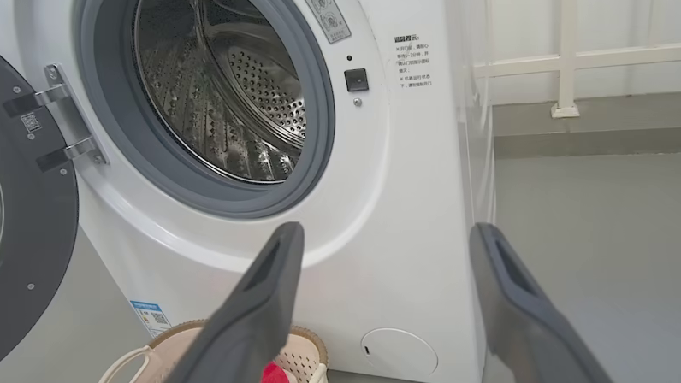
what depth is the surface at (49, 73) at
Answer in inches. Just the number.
19.8
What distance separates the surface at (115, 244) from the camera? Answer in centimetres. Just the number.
66.6
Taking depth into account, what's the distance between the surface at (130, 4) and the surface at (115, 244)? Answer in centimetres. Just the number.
36.1
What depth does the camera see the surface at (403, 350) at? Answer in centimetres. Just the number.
55.6
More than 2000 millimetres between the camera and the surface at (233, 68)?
No.
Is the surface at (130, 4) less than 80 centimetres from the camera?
Yes.
